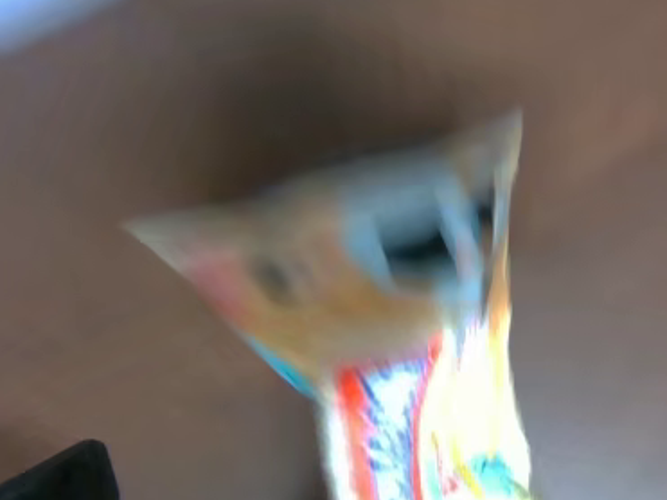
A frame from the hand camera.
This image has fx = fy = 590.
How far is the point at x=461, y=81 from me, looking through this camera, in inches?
9.1 inches
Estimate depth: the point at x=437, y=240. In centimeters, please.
16.0 centimeters
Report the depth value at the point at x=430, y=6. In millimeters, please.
236 millimeters
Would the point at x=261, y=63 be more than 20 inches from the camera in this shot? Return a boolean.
False
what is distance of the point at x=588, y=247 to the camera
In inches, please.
8.7 inches
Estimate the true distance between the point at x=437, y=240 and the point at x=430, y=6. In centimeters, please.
12.3 centimeters
